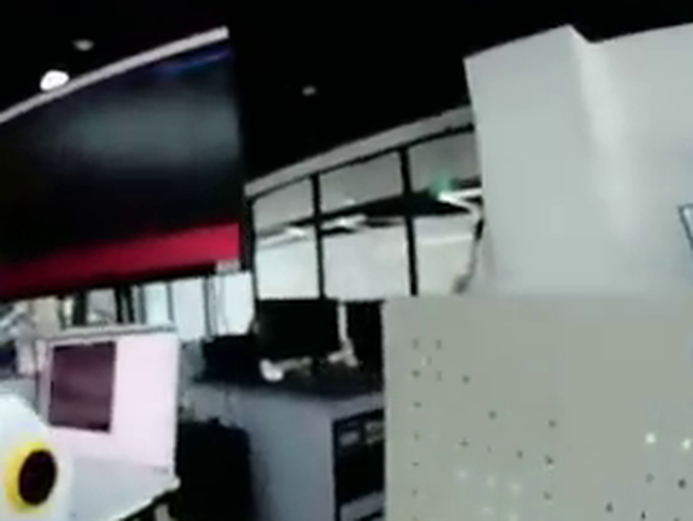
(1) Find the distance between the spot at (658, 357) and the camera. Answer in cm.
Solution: 29.5 cm
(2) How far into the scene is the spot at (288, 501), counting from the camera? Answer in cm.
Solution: 240.6 cm
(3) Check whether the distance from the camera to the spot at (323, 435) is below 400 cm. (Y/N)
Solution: Y
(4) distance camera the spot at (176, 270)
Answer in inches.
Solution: 26.7 in
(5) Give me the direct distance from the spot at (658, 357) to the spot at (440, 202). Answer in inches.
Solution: 149.4 in
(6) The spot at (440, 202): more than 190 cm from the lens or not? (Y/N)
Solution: Y
